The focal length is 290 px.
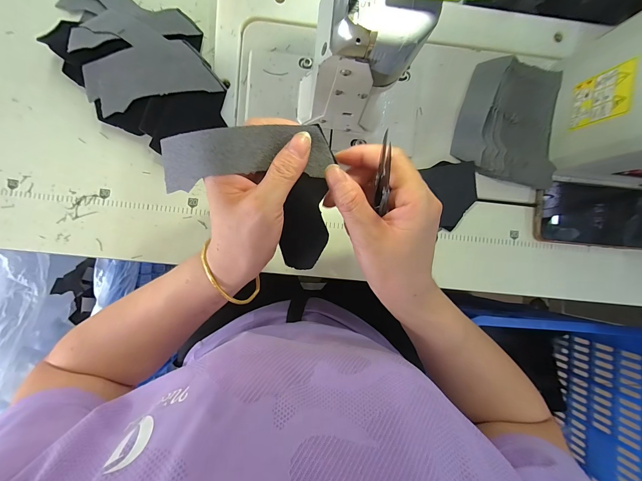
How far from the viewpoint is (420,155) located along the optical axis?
0.35 m

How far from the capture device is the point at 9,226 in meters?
0.32

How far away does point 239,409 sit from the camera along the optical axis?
0.554ft

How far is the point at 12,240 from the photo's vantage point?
1.060 feet

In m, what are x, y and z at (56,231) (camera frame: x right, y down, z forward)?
(-0.298, -0.010, 0.327)

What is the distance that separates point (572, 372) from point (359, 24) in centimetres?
94.4

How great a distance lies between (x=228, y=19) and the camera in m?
0.33

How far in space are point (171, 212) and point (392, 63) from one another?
0.929 feet

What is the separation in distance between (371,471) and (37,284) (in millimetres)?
580

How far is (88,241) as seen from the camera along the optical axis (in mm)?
330

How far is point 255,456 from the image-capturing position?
15.6 centimetres

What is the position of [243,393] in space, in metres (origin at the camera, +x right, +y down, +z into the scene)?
(-0.047, 0.093, 0.176)

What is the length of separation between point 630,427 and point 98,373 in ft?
3.13

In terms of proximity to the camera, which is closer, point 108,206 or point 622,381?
point 108,206

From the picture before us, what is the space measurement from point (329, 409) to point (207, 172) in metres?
0.17

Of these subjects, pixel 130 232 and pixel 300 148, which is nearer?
pixel 300 148

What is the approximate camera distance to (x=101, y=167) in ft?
1.10

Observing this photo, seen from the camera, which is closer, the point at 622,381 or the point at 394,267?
the point at 394,267

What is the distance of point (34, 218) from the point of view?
0.33 meters

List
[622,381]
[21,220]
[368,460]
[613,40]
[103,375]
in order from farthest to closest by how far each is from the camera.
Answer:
[622,381] > [21,220] > [613,40] > [103,375] > [368,460]

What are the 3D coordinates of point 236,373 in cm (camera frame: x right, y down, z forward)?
(-5.4, 8.5, 18.6)

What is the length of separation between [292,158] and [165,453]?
184 mm

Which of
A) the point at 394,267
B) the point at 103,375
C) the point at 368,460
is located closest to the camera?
the point at 368,460
